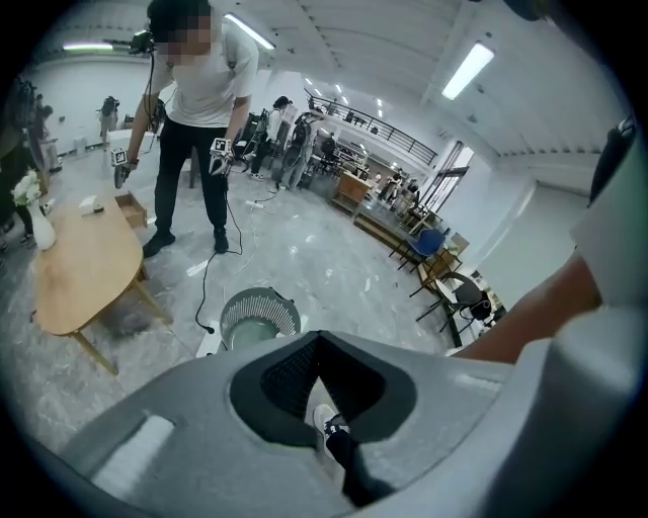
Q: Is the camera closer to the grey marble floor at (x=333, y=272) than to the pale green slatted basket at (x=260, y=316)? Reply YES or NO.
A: NO
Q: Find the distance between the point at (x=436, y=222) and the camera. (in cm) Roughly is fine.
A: 310 centimeters
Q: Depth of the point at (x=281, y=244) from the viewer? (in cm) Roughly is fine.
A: 152 centimeters
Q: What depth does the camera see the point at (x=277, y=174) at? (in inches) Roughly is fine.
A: 118 inches
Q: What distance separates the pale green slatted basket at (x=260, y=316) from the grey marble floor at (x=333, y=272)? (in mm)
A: 887 millimeters
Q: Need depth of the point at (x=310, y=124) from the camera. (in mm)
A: 2081 millimeters
